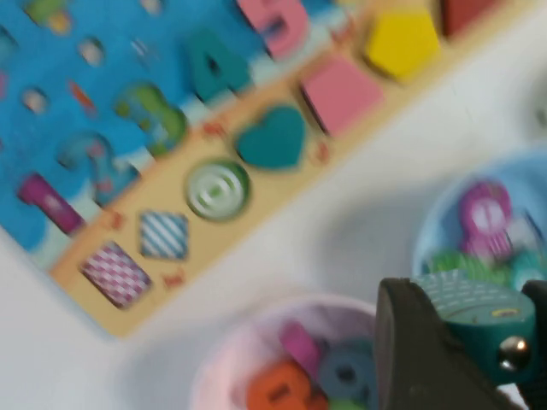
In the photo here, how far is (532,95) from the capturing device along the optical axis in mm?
268

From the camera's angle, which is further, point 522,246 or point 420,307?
point 522,246

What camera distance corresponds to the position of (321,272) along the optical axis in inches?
10.72

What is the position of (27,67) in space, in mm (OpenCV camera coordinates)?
(-111, -67, 243)

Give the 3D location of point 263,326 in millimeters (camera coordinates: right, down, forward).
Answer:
(-2, 58, 261)

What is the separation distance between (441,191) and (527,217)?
4.4 cm

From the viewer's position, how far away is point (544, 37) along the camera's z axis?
263 mm

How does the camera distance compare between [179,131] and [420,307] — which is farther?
[179,131]

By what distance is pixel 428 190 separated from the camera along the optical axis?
0.271 meters

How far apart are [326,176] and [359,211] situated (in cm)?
2.6

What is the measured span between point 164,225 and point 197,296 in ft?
0.139

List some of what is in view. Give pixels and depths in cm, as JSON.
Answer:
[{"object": "teal fish peg", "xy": [474, 310], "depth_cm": 10.2}]

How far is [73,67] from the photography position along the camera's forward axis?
0.798ft

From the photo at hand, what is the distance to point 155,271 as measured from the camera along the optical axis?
0.261 m

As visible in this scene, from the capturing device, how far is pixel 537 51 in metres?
0.264

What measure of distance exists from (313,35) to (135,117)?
9.4 centimetres

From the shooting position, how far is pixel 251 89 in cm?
25.0
